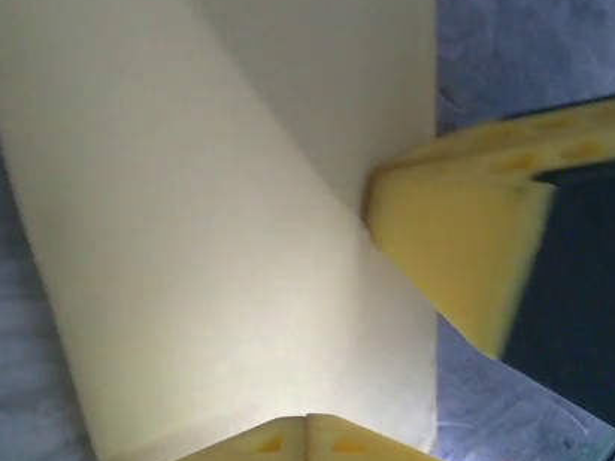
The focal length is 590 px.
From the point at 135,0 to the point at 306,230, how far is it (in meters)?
0.06

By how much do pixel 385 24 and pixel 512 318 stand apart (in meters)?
0.06

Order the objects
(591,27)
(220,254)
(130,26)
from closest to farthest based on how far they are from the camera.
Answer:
(130,26), (220,254), (591,27)

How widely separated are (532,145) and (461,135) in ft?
0.07

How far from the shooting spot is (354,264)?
0.13 metres

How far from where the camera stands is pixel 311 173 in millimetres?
115

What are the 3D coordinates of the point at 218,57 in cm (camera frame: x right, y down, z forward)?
(-1.4, -2.8, 9.3)

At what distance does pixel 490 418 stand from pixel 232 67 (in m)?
0.17

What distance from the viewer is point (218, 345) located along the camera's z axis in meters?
0.11

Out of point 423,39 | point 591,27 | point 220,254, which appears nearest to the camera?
point 220,254

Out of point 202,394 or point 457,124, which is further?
point 457,124

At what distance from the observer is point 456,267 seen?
11.1 cm

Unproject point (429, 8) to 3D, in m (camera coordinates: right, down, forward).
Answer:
(0.026, -0.049, 0.128)

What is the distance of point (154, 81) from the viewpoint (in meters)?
0.09

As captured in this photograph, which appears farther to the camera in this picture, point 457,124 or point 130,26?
point 457,124

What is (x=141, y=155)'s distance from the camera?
0.287 ft

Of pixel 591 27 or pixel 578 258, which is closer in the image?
pixel 578 258

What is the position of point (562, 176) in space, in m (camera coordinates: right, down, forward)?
(0.043, -0.009, 0.099)

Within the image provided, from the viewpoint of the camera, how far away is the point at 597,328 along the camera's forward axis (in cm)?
10.4

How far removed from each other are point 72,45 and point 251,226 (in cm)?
4.4

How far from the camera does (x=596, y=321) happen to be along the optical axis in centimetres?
10.3

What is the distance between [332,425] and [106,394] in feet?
0.12

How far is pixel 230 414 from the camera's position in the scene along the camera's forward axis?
0.377 feet
